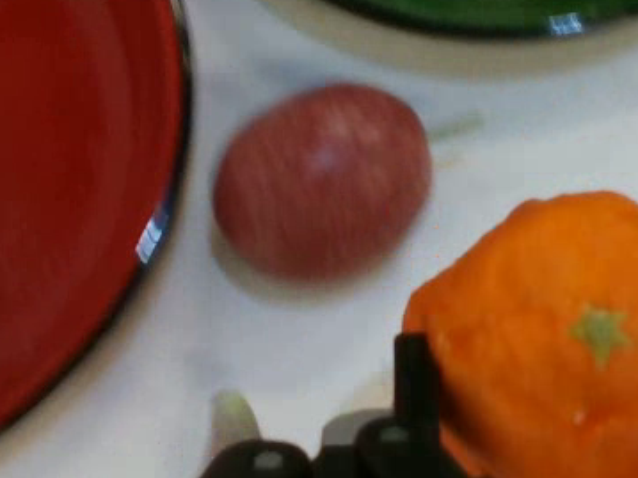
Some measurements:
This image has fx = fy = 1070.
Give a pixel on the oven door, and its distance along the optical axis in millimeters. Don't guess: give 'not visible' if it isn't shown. not visible
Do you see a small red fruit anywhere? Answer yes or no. Yes
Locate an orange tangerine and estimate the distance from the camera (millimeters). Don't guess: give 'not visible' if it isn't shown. (x=582, y=350), 155 mm
